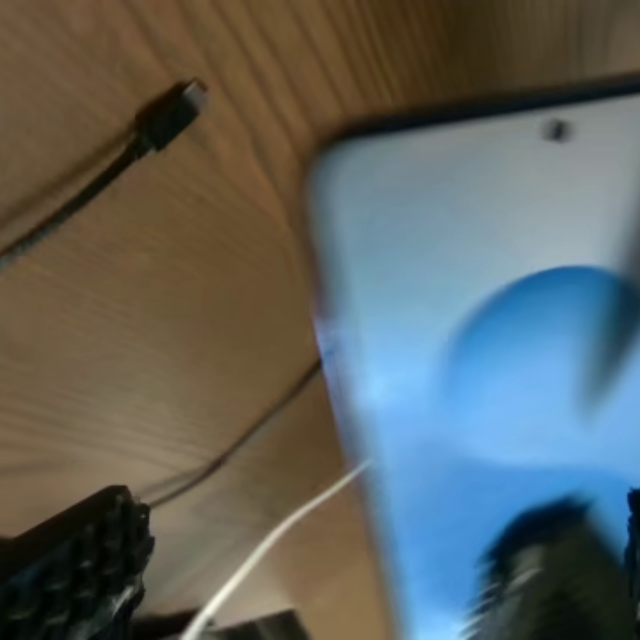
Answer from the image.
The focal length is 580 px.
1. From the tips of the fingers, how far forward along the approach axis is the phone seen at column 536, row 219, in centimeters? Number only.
1.5
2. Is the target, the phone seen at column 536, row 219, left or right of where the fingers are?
right
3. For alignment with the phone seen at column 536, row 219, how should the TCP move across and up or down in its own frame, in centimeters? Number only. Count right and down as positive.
2.2, -4.7
